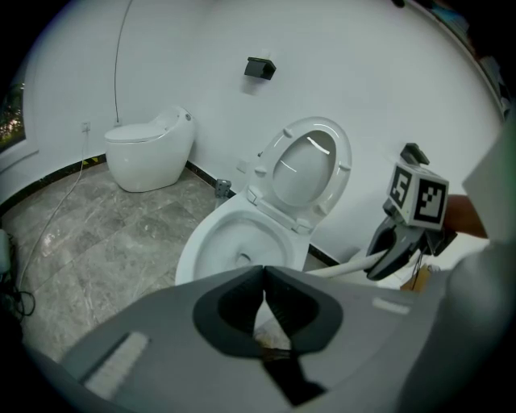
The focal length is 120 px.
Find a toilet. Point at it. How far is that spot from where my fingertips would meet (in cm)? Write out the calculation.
Where the fingertips would meet: pixel (269, 261), depth ≈ 11.0 cm
Toilet: pixel (298, 180), depth ≈ 50.0 cm
Ahead = object depth - fingertip depth = 50.0 - 11.0 = 39.0 cm
Right of the fingertips ≈ 15.0 cm
Down from the fingertips ≈ -16.2 cm
Straight-line distance = √(ahead² + right² + down²) = √(39.0² + 15.0² + (-16.2)²) = 44.8 cm
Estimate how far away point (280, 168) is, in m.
0.499
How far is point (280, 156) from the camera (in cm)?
44.8
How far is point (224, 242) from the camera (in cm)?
49.4
